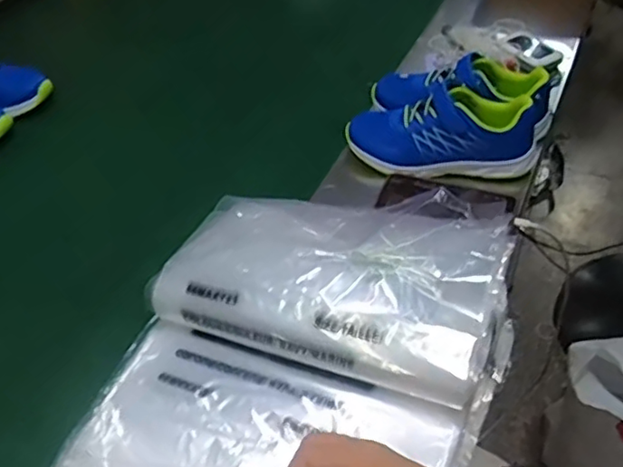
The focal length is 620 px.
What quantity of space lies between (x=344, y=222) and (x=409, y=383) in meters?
0.170

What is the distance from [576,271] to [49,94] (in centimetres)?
117.3

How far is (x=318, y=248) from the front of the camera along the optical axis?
1.777ft

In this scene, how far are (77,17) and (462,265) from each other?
1.427m

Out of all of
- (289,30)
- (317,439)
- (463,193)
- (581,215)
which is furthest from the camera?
(581,215)

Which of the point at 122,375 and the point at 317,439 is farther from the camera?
the point at 122,375

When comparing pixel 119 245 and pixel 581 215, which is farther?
pixel 581 215

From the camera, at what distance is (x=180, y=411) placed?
19.96 inches

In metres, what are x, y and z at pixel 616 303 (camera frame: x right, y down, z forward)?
(0.701, 0.161, 1.384)

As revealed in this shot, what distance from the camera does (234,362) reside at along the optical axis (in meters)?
0.531

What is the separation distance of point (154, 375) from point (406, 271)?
0.764 ft

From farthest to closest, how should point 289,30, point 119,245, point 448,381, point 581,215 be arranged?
point 581,215 → point 289,30 → point 119,245 → point 448,381

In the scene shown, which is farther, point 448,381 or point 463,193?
point 463,193

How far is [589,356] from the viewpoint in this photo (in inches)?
36.38

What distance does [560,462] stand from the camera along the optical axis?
1114 millimetres

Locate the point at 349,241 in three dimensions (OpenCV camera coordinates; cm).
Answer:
(3.3, 0.7, 54.3)

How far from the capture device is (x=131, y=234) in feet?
2.727

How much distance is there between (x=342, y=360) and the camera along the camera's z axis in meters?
0.492

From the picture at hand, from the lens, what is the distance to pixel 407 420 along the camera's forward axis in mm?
476

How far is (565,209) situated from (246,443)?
4.397 ft

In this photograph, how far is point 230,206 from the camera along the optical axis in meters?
0.611

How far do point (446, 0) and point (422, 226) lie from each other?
93.7 centimetres

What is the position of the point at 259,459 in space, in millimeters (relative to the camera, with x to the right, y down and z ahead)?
(-40, 175, 474)
